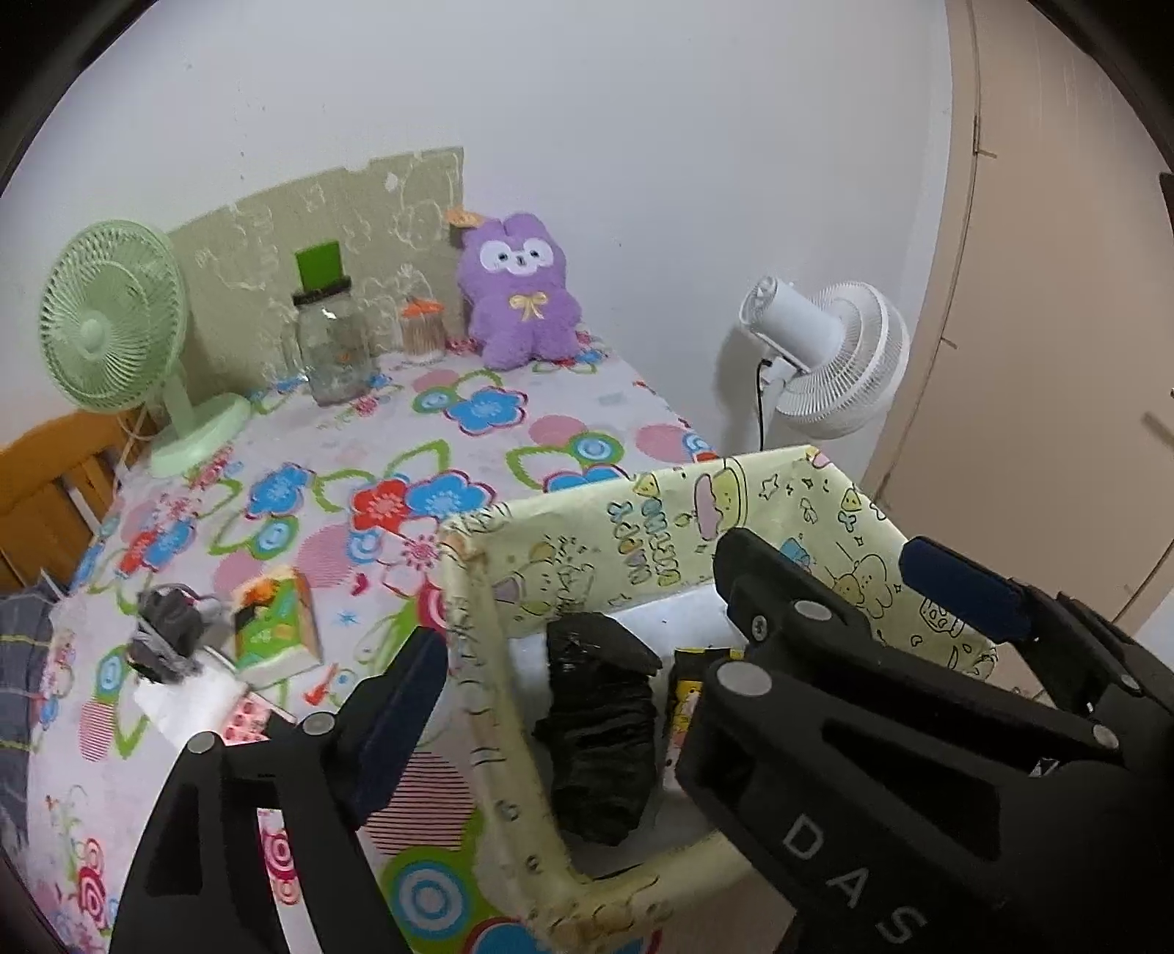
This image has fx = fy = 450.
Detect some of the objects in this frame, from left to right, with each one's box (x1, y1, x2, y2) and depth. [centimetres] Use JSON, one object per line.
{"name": "glass mason jar", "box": [290, 278, 374, 406], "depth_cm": 41.6}
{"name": "toothpick container", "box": [400, 299, 446, 365], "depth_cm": 50.9}
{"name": "purple plush toy", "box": [457, 214, 581, 370], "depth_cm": 47.2}
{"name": "black plastic bag roll", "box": [534, 613, 661, 845], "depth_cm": 17.0}
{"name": "white electric fan", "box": [739, 277, 909, 440], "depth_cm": 59.3}

